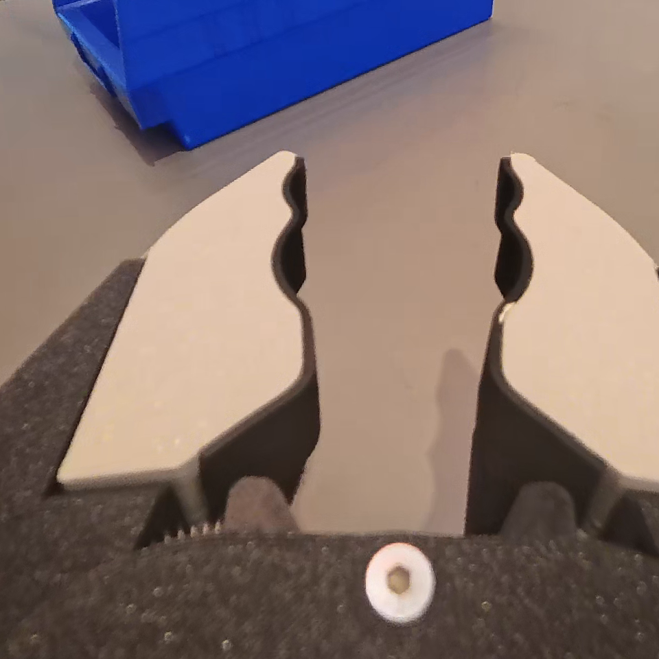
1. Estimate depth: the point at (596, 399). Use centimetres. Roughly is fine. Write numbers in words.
Seven centimetres.
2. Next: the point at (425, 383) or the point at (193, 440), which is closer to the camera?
The point at (193, 440).
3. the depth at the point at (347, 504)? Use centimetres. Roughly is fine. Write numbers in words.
Nineteen centimetres.
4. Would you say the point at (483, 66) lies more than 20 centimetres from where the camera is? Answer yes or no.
Yes.
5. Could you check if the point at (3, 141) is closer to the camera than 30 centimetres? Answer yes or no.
No.
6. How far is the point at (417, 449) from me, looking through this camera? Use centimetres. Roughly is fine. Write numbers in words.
Nineteen centimetres.
